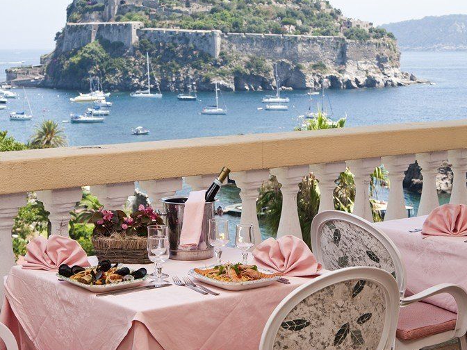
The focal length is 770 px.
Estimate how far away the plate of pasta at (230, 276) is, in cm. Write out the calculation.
Endpoints: (191, 276), (280, 276)
True size: about 30.4 cm
Size in the image = 280 - 191 = 89 px
Depth = focal length * true size / size in the image = 770 * 30.4 / 89 = 263.0 cm
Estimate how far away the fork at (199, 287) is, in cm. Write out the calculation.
Endpoints: (181, 278), (219, 294)
True size: about 13.9 cm
Size in the image = sqrt((219 - 181)^2 + (294 - 278)^2) = 41 px
Depth = focal length * true size / size in the image = 770 * 13.9 / 41 = 261.0 cm
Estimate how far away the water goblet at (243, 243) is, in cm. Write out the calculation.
Endpoints: (244, 224), (244, 264)
True size: about 14.5 cm
Size in the image = 264 - 224 = 40 px
Depth = focal length * true size / size in the image = 770 * 14.5 / 40 = 279.1 cm
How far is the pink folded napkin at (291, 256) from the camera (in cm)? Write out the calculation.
Endpoints: (253, 256), (315, 257)
True size: about 22.4 cm
Size in the image = sqrt((315 - 253)^2 + (257 - 256)^2) = 62 px
Depth = focal length * true size / size in the image = 770 * 22.4 / 62 = 278.2 cm
